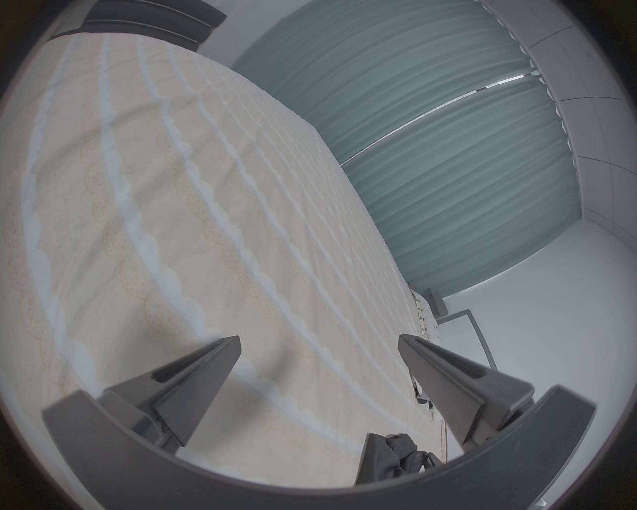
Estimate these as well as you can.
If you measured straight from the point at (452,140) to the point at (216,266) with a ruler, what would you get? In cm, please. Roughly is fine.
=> Approximately 171 centimetres
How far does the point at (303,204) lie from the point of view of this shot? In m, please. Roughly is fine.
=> Approximately 0.32 metres
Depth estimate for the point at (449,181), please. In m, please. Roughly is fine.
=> Approximately 1.15 metres
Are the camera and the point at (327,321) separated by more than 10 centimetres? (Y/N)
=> Y
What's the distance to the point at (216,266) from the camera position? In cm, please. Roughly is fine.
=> Approximately 13 centimetres
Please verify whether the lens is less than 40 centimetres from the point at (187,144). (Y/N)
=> Y
